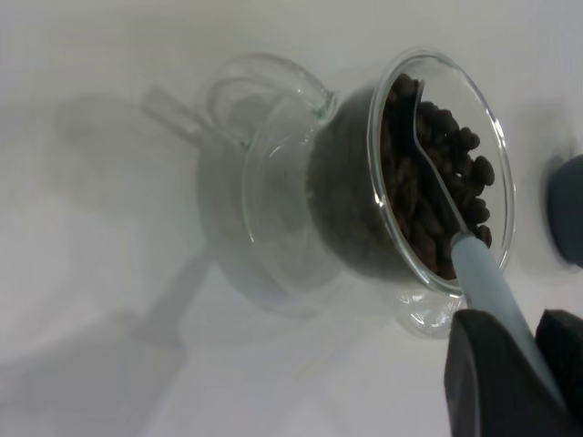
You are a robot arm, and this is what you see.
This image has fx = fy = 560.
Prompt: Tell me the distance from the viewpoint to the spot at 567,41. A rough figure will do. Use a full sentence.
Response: The z-distance from the camera to the spot at 567,41 is 54cm.

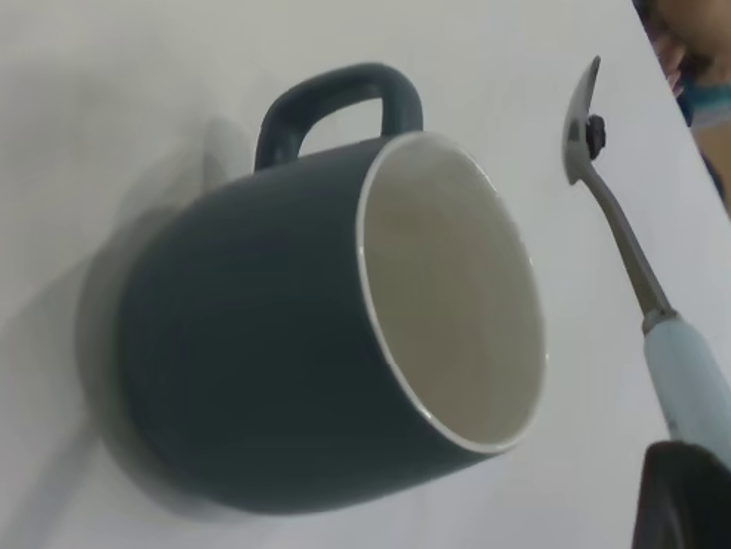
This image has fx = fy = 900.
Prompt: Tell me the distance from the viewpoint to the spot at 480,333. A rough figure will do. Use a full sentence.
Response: The z-distance from the camera to the spot at 480,333 is 26cm.

